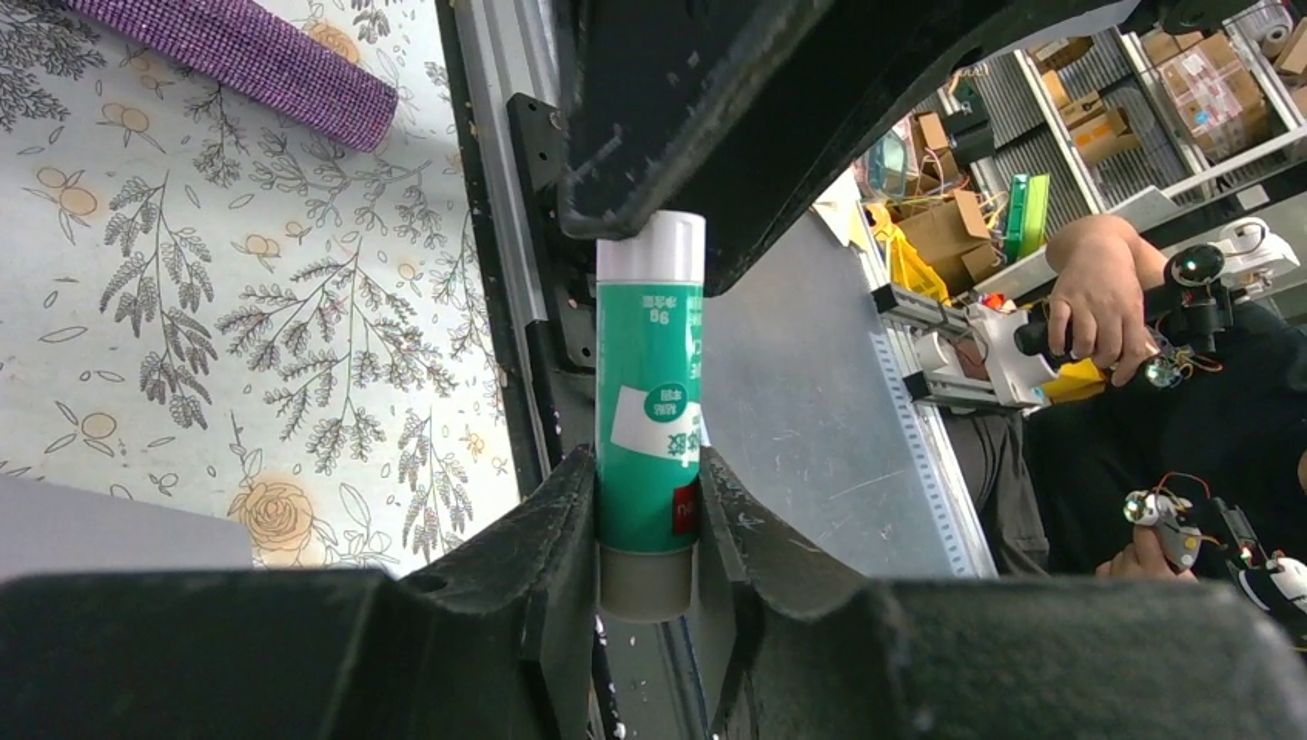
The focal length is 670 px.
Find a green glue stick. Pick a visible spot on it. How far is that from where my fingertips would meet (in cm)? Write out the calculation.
Where the fingertips would meet: at (646, 460), depth ≈ 14.9 cm
Green glue stick: at (651, 265), depth ≈ 11.1 cm
Forward = object depth - fingertip depth = 11.1 - 14.9 = -3.8 cm
Right of the fingertips ≈ 0.1 cm
Down from the fingertips ≈ -3.7 cm
Total distance = √(forward² + right² + down²) = √((-3.8)² + 0.1² + (-3.7)²) = 5.3 cm
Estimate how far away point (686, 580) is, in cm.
12.3
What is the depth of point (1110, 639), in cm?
3.1
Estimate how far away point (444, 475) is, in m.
0.31
